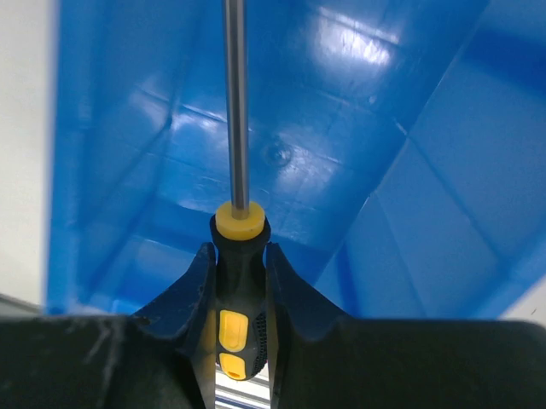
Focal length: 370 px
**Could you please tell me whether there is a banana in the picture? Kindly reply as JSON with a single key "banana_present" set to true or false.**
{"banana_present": false}

**Need depth of the point at (147, 313) from the camera. Measure in centimetres. Leave out the unit.**
8

**Would you say the bin seen at (432, 170) is behind the point at (537, 180), depth-wise, from the camera's view? (Y/N)**
Y.

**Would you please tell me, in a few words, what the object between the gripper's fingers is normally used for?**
Turning screws

**Is the screwdriver seen at (240, 223) less than 30 centimeters away from where the picture was taken? (Y/N)**
Y.

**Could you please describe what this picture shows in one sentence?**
A dark gripper is holding a black and yellow screwdriver with a metal shaft over a blue plastic bin.

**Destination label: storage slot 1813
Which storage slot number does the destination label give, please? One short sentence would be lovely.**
The label gives storage slot 1813.

**Depth to the point at (493, 34), please. Measure in centimetres. Leave out the unit.**
17

